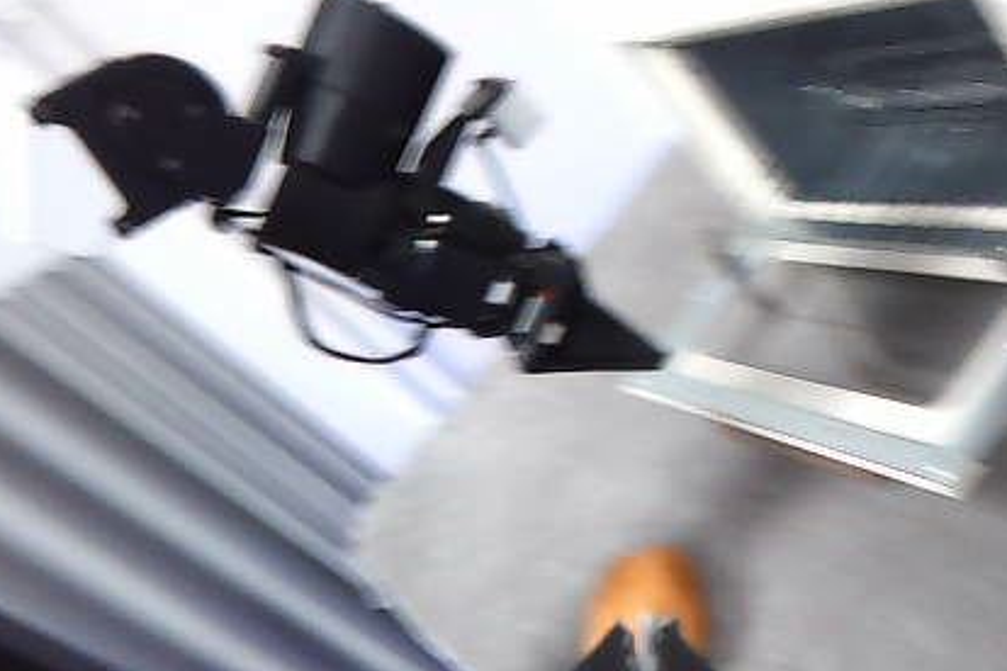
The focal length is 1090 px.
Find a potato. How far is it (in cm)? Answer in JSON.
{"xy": [650, 594], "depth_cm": 58.1}
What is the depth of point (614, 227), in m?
1.016
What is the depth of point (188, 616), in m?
1.652
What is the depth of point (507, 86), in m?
0.528
